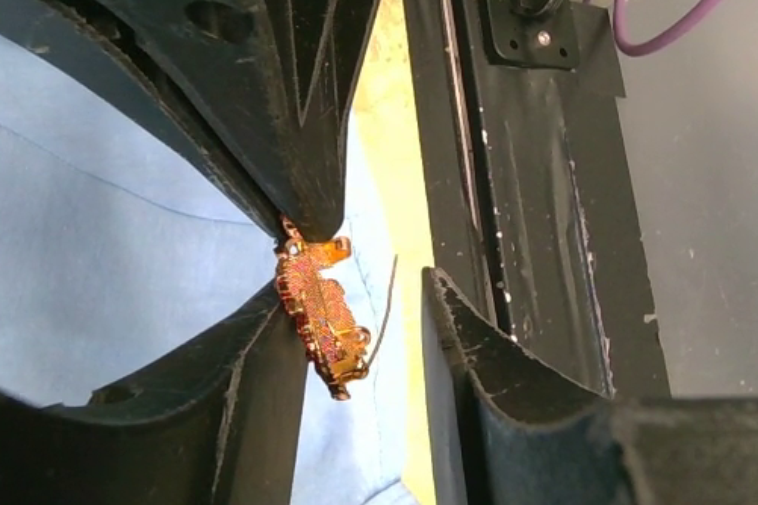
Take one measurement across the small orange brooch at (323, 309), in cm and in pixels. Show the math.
True size: about 3.5 cm
Endpoints: (308, 242), (344, 400)
Size in the image = sqrt((344 - 308)^2 + (400 - 242)^2) = 162 px
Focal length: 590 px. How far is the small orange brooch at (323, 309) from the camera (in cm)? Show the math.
Distance from the camera = focal length * true size / size in the image = 590 * 3.5 / 162 = 12.7 cm
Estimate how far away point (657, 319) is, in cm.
36.3
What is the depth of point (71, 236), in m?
0.22
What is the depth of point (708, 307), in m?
0.39
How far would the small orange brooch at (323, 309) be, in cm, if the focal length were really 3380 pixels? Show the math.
Distance from the camera = focal length * true size / size in the image = 3380 * 3.5 / 162 = 73.0 cm
